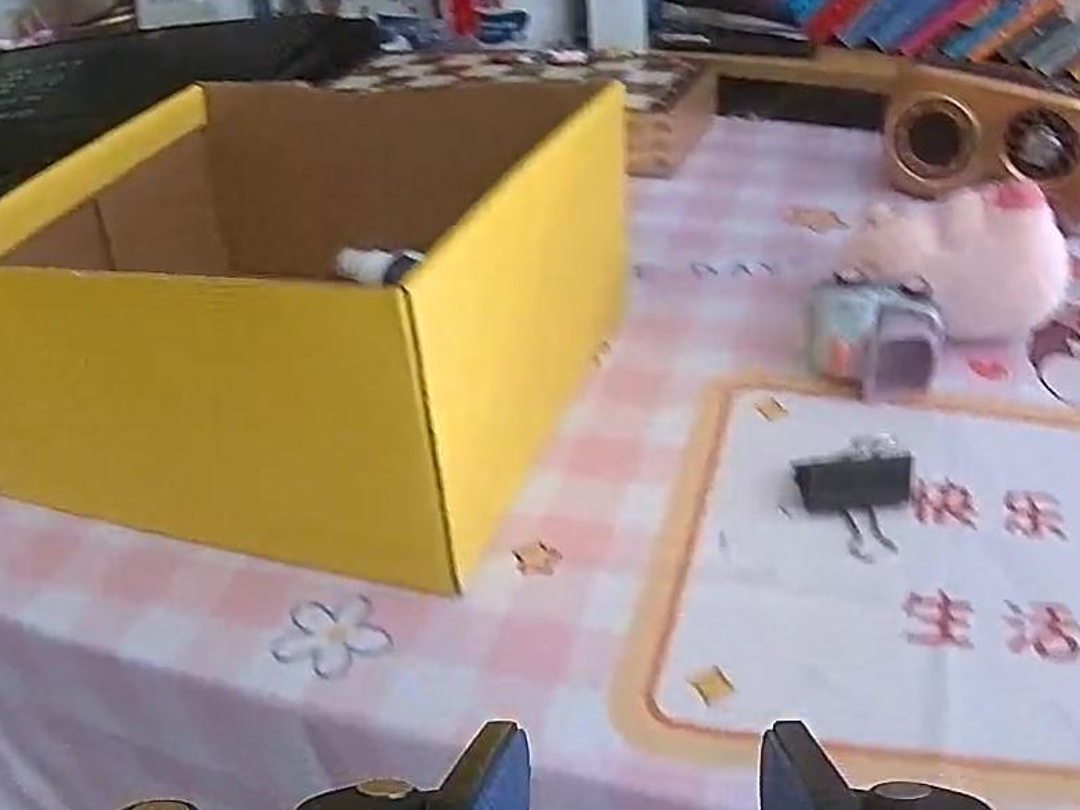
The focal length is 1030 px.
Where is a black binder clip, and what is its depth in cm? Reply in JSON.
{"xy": [852, 479], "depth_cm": 37.9}
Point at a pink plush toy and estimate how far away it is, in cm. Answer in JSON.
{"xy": [959, 256], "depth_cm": 44.4}
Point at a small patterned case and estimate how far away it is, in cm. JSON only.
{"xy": [877, 338], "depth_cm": 42.5}
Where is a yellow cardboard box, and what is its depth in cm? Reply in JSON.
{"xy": [237, 400], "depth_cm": 31.8}
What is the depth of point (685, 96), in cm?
65.6
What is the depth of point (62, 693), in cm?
36.2
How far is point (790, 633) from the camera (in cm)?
33.9
